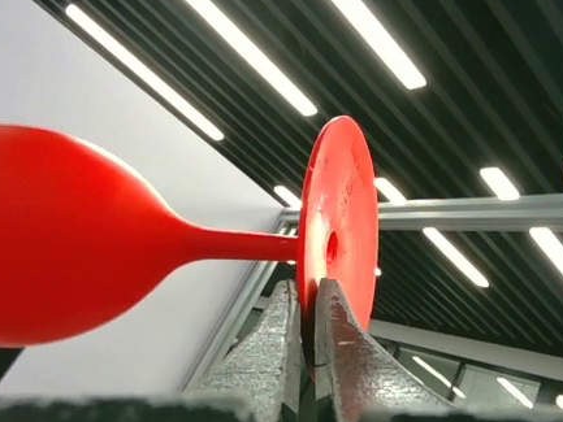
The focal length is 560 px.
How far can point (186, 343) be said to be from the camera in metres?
0.92

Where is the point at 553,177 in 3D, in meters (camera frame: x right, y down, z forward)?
(1.028, -0.128, 2.056)

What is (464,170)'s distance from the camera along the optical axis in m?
2.35

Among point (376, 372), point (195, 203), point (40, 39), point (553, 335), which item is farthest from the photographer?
point (553, 335)

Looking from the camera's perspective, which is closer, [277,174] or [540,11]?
[540,11]

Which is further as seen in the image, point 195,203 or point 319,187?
point 195,203

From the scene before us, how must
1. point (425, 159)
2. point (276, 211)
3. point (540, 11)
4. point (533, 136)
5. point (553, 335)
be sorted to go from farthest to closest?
1. point (553, 335)
2. point (425, 159)
3. point (533, 136)
4. point (540, 11)
5. point (276, 211)

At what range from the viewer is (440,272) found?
3302mm

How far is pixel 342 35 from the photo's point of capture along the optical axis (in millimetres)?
2135

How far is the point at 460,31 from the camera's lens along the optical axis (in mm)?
1855

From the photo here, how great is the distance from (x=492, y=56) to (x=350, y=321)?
6.137 feet

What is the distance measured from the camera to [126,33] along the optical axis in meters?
3.02

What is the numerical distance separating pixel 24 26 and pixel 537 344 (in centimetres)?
341.9

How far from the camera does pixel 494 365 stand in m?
3.60

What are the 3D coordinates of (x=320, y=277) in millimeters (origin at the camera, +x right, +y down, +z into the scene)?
(9, 16, 133)

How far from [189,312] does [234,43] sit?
1843 millimetres

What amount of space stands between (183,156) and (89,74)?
0.606 ft

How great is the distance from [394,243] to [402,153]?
37.21 inches

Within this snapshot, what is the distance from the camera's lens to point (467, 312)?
3.51 metres

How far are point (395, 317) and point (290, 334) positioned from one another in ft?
14.26

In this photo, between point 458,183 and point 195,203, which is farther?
point 458,183

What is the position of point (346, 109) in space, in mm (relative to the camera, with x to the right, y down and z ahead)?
(292, -448, 2486)

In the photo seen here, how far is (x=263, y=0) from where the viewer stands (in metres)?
2.23
